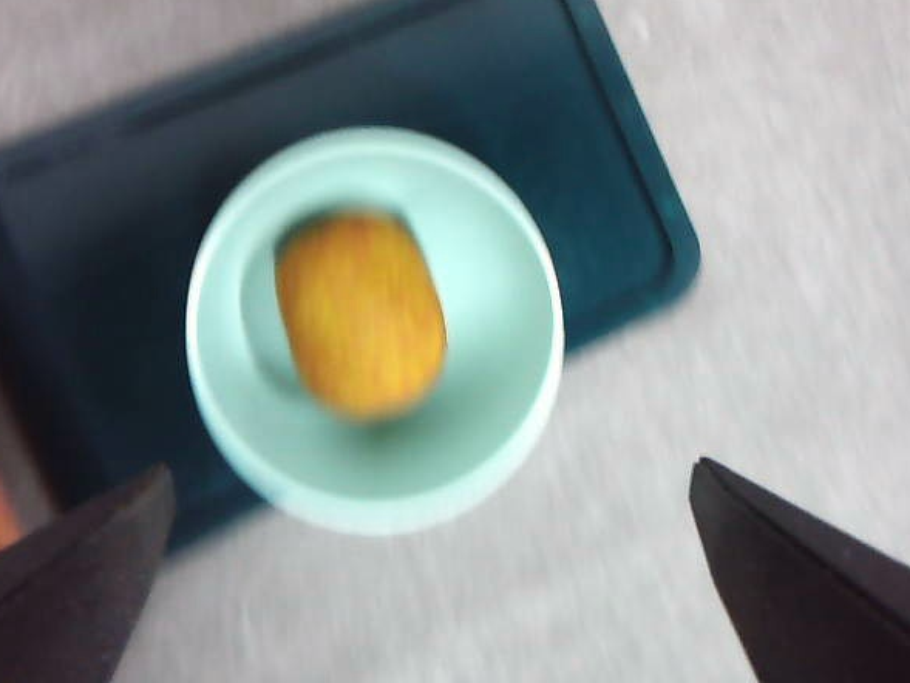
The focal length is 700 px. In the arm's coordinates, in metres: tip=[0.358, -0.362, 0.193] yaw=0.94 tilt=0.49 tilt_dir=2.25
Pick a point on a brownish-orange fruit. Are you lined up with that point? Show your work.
Brownish-orange fruit: pixel (359, 312)
Spot straight below the gripper: (387, 433)
Gap right in the image: about -0.013 m
Gap up in the image: about 0.043 m
Image right, in the arm's axes = (cos(yaw), sin(yaw)) = (cos(0.94), sin(0.94)) = (0.590, 0.808)
Image up, in the arm's axes = (-sin(yaw), cos(yaw)) = (-0.808, 0.590)
Move = gap right * image right + gap up * image up = -0.013 * (0.590, 0.808) + 0.043 * (-0.808, 0.590) = (-0.042, 0.015) m
Target = tip + move = (0.358, -0.362) + (-0.042, 0.015) = (0.316, -0.347) m
Length of the move = sqrt((-0.042)^2 + 0.015^2) = 0.045 m
Lined up (within 0.02 m)? 0.045 >= 0.02, so no
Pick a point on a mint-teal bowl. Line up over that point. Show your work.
Mint-teal bowl: pixel (394, 489)
Spot straight below the gripper: (387, 433)
Gap right in the image: about 0.000 m
Gap up in the image: about -0.017 m
Image right, in the arm's axes = (cos(yaw), sin(yaw)) = (cos(0.94), sin(0.94)) = (0.590, 0.808)
Image up, in the arm's axes = (-sin(yaw), cos(yaw)) = (-0.808, 0.590)
Move = gap right * image right + gap up * image up = 0.000 * (0.590, 0.808) + (-0.017) * (-0.808, 0.590) = (0.014, -0.010) m
Target = tip + move = (0.358, -0.362) + (0.014, -0.010) = (0.372, -0.372) m
Length of the move = sqrt(0.014^2 + (-0.010)^2) = 0.017 m
Lined up before the move (within 0.02 m)? 0.017 < 0.02, so yes
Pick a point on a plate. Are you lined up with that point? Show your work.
Plate: pixel (547, 127)
Spot straight below the gripper: (387, 433)
Gap right in the image: about 0.068 m
Gap up in the image: about 0.128 m
Image right, in the arm's axes = (cos(yaw), sin(yaw)) = (cos(0.94), sin(0.94)) = (0.590, 0.808)
Image up, in the arm's axes = (-sin(yaw), cos(yaw)) = (-0.808, 0.590)
Move = gap right * image right + gap up * image up = 0.068 * (0.590, 0.808) + 0.128 * (-0.808, 0.590) = (-0.063, 0.130) m
Target = tip + move = (0.358, -0.362) + (-0.063, 0.130) = (0.295, -0.232) m
Length of the move = sqrt((-0.063)^2 + 0.130^2) = 0.144 m
Lined up (within 0.02 m)? 0.144 >= 0.02, so no
